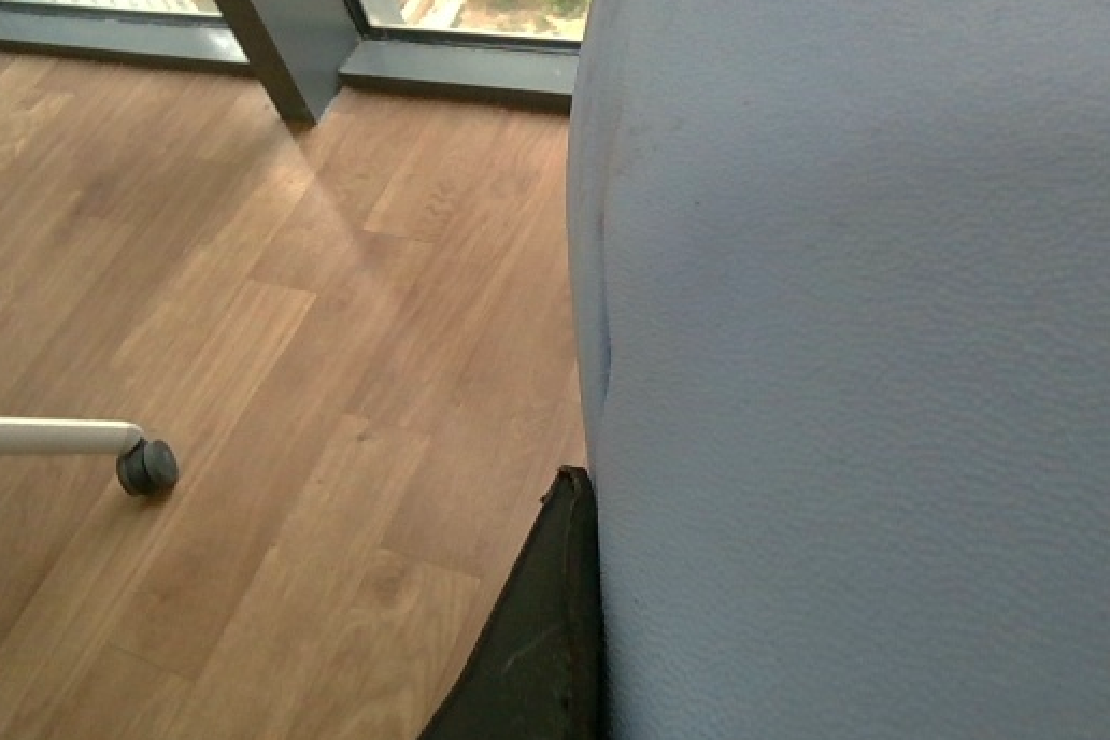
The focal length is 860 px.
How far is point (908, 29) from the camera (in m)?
0.07
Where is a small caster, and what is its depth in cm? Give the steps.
Position in the image: (147, 470)
Edges: (117, 468), (177, 468)
Apparent span = 177 - 117 = 60 px
True span ≈ 5.7 cm
Distance from the camera = focal length · true span / apparent span = 860 · 5.7 / 60 = 81.7 cm
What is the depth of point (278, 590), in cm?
76.6
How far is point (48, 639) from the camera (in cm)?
79.2
